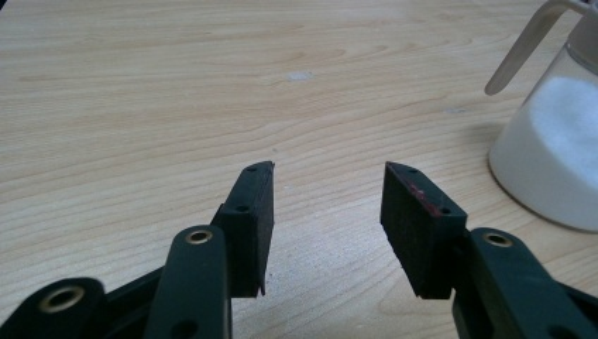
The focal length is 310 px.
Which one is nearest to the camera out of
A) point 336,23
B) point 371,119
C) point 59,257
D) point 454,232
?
point 454,232

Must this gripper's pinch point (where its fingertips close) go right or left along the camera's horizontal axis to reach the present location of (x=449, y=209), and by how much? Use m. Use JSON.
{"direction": "right", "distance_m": 0.026}

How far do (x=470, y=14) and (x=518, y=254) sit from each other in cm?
45.9

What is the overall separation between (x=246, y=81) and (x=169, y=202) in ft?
0.406

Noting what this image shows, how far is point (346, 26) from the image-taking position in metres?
0.339

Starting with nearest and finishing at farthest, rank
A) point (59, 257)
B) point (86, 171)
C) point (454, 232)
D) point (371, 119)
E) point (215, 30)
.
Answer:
1. point (454, 232)
2. point (59, 257)
3. point (86, 171)
4. point (371, 119)
5. point (215, 30)

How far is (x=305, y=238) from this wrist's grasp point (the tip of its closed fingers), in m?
0.042

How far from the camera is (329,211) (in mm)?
159

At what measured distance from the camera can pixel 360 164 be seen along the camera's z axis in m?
0.186

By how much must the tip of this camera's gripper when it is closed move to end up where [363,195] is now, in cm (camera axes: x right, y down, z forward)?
(2.6, 0.7, 5.6)

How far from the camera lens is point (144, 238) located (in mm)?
139

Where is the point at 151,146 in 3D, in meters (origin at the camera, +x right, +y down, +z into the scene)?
(-0.087, -0.014, 0.181)

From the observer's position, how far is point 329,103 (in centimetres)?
22.9

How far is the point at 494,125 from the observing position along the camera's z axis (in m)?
0.231

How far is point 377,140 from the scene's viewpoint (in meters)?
0.204

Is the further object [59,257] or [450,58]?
[450,58]

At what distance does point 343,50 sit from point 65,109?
0.756ft

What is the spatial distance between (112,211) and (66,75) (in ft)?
0.464

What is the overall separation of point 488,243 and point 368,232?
90mm

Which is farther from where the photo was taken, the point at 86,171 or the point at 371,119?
the point at 371,119

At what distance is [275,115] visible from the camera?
0.213m

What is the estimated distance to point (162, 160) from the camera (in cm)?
17.3

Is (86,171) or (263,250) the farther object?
(86,171)

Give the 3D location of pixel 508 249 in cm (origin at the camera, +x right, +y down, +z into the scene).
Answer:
(4.3, 1.6, 6.2)

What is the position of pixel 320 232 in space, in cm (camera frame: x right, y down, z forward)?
(1.0, 3.0, 15.0)

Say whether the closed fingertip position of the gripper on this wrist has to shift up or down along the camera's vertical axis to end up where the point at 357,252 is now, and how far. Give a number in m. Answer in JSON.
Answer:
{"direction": "down", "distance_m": 0.031}

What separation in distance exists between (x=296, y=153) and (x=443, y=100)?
0.140 meters
